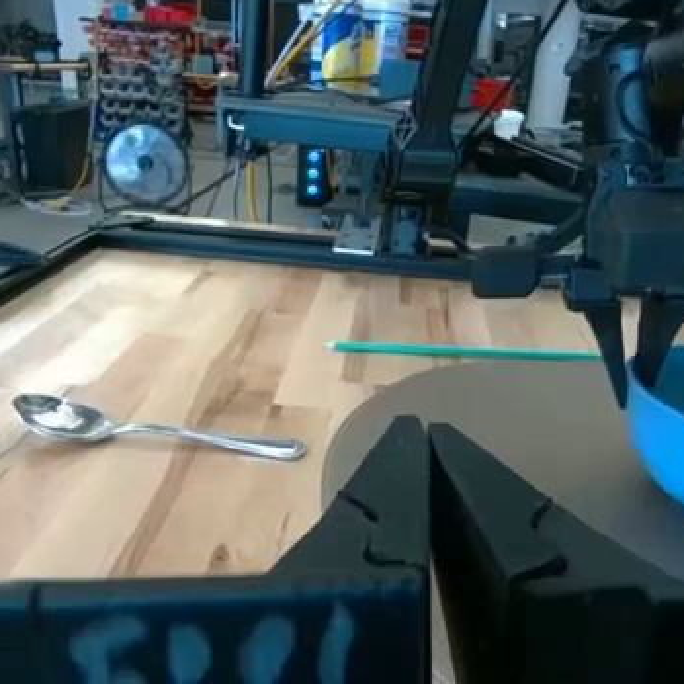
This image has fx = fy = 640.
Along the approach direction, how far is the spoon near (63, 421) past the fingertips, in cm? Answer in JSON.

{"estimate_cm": 21.2}

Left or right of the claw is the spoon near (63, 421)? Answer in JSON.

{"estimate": "left"}

